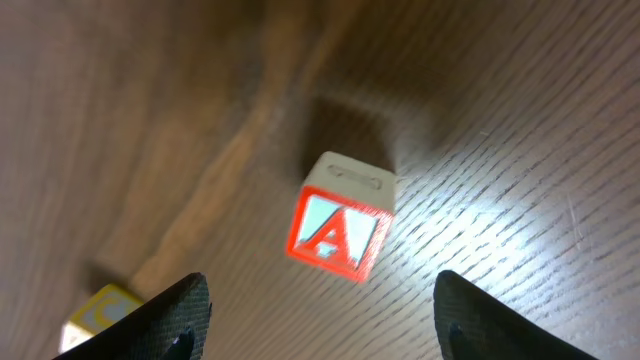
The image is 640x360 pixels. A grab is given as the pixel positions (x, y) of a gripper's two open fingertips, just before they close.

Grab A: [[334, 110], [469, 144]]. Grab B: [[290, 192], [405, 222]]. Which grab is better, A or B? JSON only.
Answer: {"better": "B", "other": "misses"}

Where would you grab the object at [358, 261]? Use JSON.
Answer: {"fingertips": [[282, 179], [413, 226]]}

